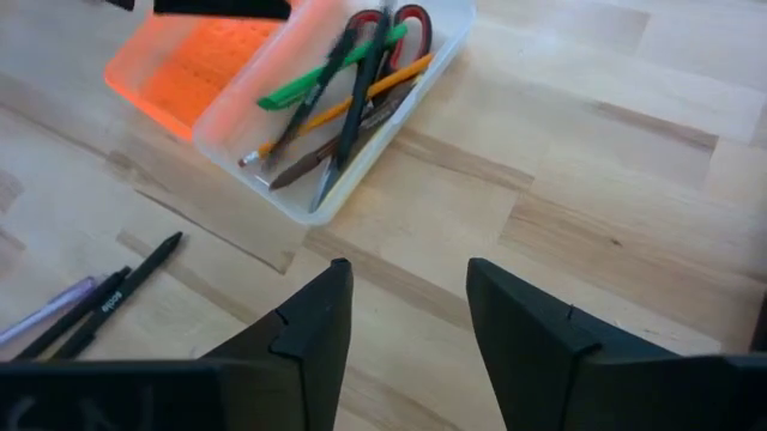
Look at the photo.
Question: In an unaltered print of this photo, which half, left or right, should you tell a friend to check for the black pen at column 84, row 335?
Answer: left

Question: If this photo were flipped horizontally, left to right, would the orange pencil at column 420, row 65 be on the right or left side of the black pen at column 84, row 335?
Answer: left

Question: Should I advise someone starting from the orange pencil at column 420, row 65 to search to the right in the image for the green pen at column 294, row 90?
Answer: no

